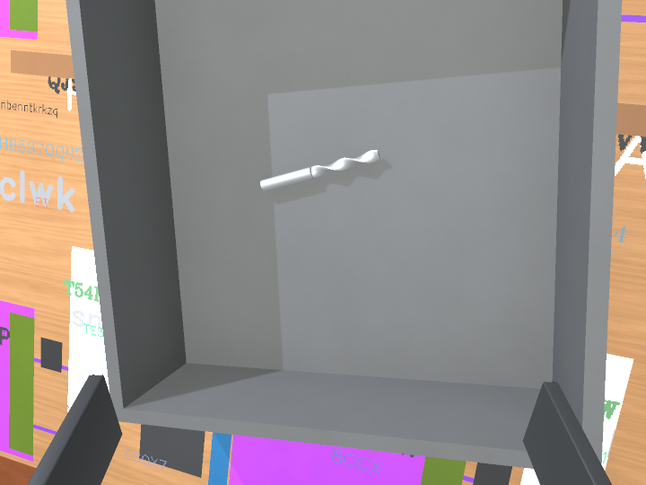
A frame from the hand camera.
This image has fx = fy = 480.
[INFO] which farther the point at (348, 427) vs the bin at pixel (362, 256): the bin at pixel (362, 256)
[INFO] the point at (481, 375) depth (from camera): 27.5 centimetres
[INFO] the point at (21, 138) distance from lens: 33.9 centimetres
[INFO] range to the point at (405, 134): 26.6 centimetres
